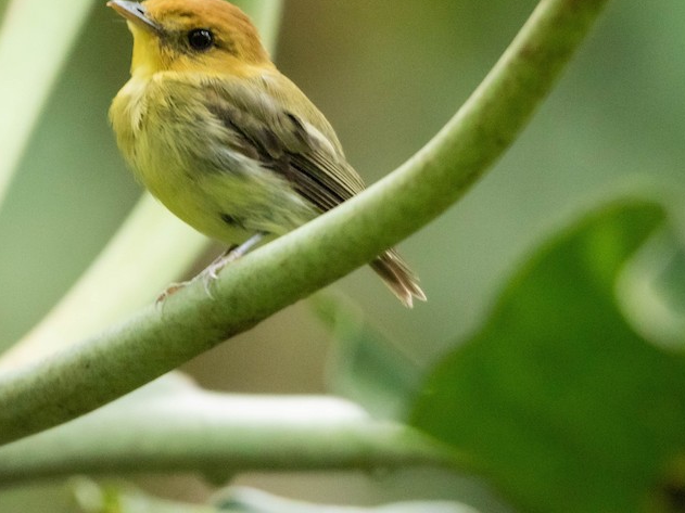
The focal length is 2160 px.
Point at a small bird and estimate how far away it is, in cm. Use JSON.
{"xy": [230, 132], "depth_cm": 47.0}
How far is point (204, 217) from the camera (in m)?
0.451
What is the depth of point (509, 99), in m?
0.299
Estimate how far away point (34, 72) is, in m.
0.445
